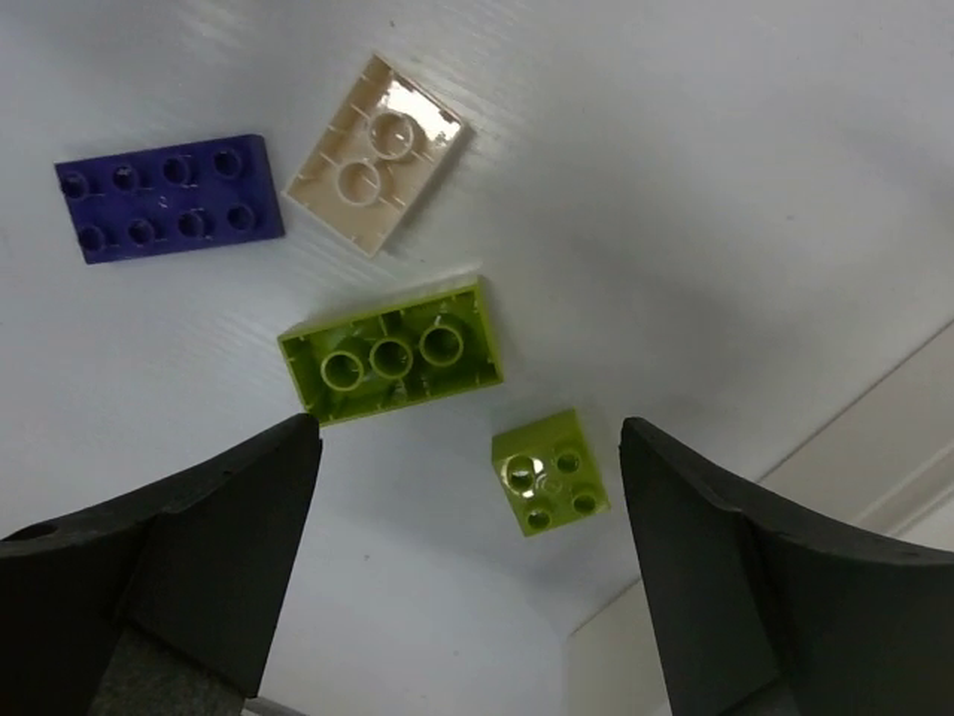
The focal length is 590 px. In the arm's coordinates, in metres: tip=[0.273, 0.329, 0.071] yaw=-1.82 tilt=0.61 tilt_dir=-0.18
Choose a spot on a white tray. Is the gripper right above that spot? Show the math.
White tray: at (910, 449)
Where the gripper would land: (477, 387)
Offset right in the image ≈ 0.127 m
Offset up in the image ≈ -0.013 m
Image right, in the arm's axes = (cos(yaw), sin(yaw)) = (cos(-1.82), sin(-1.82)) = (-0.247, -0.969)
Image up, in the arm's axes = (-sin(yaw), cos(yaw)) = (0.969, -0.247)
Move = offset right * image right + offset up * image up = 0.127 * (-0.247, -0.969) + (-0.013) * (0.969, -0.247) = (-0.044, -0.120) m
Goal = tip + move = (0.273, 0.329) + (-0.044, -0.120) = (0.229, 0.209) m
Distance to move = sqrt((-0.044)^2 + (-0.120)^2) = 0.128 m
Lined up (within 0.02 m)? 0.128 >= 0.02, so no
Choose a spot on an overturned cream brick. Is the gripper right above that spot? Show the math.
Overturned cream brick: at (379, 175)
Where the gripper would land: (477, 387)
Offset right in the image ≈ -0.027 m
Offset up in the image ≈ 0.063 m
Image right, in the arm's axes = (cos(yaw), sin(yaw)) = (cos(-1.82), sin(-1.82)) = (-0.247, -0.969)
Image up, in the arm's axes = (-sin(yaw), cos(yaw)) = (0.969, -0.247)
Move = offset right * image right + offset up * image up = -0.027 * (-0.247, -0.969) + 0.063 * (0.969, -0.247) = (0.068, 0.011) m
Goal = tip + move = (0.273, 0.329) + (0.068, 0.011) = (0.341, 0.340) m
Distance to move = sqrt(0.068^2 + 0.011^2) = 0.069 m
Lined up (within 0.02 m)? 0.069 >= 0.02, so no
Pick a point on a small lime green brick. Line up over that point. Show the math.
Small lime green brick: at (553, 473)
Where the gripper would land: (477, 387)
Offset right in the image ≈ 0.024 m
Offset up in the image ≈ -0.030 m
Image right, in the arm's axes = (cos(yaw), sin(yaw)) = (cos(-1.82), sin(-1.82)) = (-0.247, -0.969)
Image up, in the arm's axes = (-sin(yaw), cos(yaw)) = (0.969, -0.247)
Move = offset right * image right + offset up * image up = 0.024 * (-0.247, -0.969) + (-0.030) * (0.969, -0.247) = (-0.035, -0.016) m
Goal = tip + move = (0.273, 0.329) + (-0.035, -0.016) = (0.238, 0.313) m
Distance to move = sqrt((-0.035)^2 + (-0.016)^2) = 0.038 m
Lined up before the move (within 0.02 m)? 0.038 >= 0.02, so no
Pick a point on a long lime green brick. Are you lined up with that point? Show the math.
Long lime green brick: at (392, 355)
Where the gripper would land: (477, 387)
Offset right in the image ≈ -0.027 m
Offset up in the image ≈ 0.009 m
Image right, in the arm's axes = (cos(yaw), sin(yaw)) = (cos(-1.82), sin(-1.82)) = (-0.247, -0.969)
Image up, in the arm's axes = (-sin(yaw), cos(yaw)) = (0.969, -0.247)
Move = offset right * image right + offset up * image up = -0.027 * (-0.247, -0.969) + 0.009 * (0.969, -0.247) = (0.015, 0.024) m
Goal = tip + move = (0.273, 0.329) + (0.015, 0.024) = (0.288, 0.353) m
Distance to move = sqrt(0.015^2 + 0.024^2) = 0.028 m
Lined up (within 0.02 m)? 0.028 >= 0.02, so no
